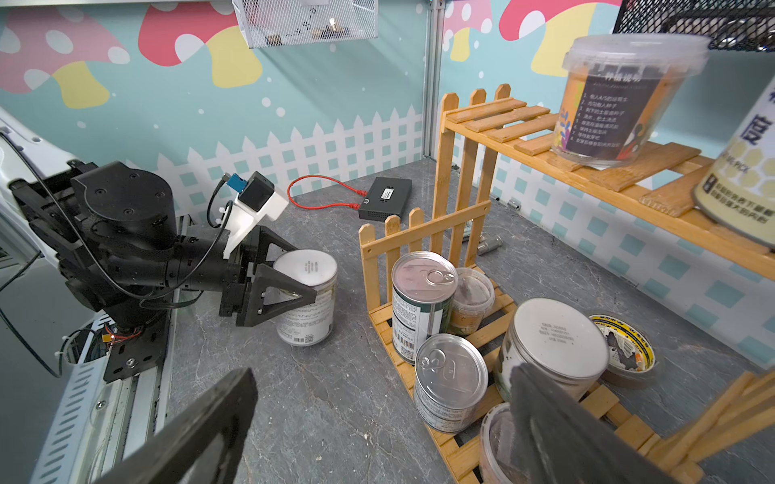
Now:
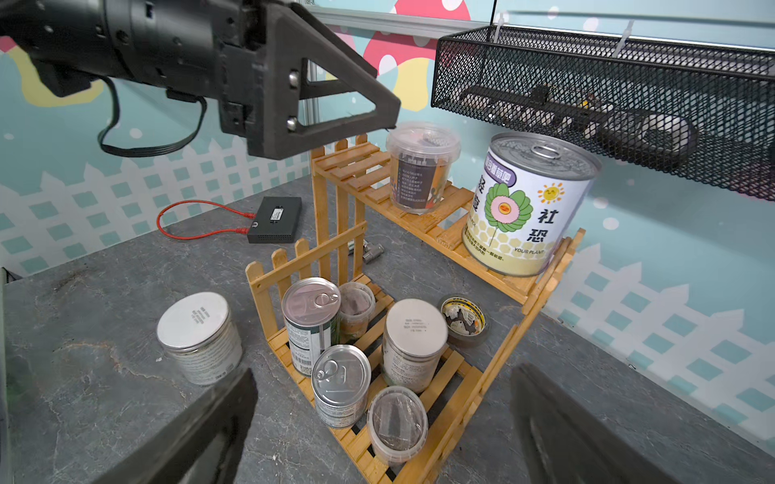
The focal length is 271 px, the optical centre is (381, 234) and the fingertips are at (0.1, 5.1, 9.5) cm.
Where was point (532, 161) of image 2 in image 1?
out of view
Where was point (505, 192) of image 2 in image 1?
out of view
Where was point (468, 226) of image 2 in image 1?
[722, 178]
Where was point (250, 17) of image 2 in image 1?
out of view
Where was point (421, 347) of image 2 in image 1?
[565, 364]
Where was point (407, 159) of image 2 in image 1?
[607, 73]
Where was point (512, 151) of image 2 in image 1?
out of view
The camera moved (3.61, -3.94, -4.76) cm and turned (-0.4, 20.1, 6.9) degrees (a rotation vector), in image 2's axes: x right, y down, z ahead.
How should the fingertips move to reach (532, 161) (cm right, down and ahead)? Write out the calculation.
Same point in image 1: out of view, so can't triangulate
Depth ≈ 18.7 cm
Right of the camera ≈ 10.4 cm
Down from the camera ≈ -4.7 cm
Offset = (right, down, depth) − fingertips = (10.4, -4.7, 18.7) − (0.1, 5.1, 9.5) = (10.3, -9.8, 9.2) cm
Is that point where the fingertips would close? no
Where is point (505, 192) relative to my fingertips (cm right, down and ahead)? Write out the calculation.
Same point in image 1: out of view, so can't triangulate
Depth ≈ 19.1 cm
Right of the camera ≈ 8.7 cm
Down from the camera ≈ -2.7 cm
Offset = (right, down, depth) − fingertips = (8.7, -2.7, 19.1) − (0.1, 5.1, 9.5) = (8.6, -7.8, 9.6) cm
Is that point where the fingertips would close? no
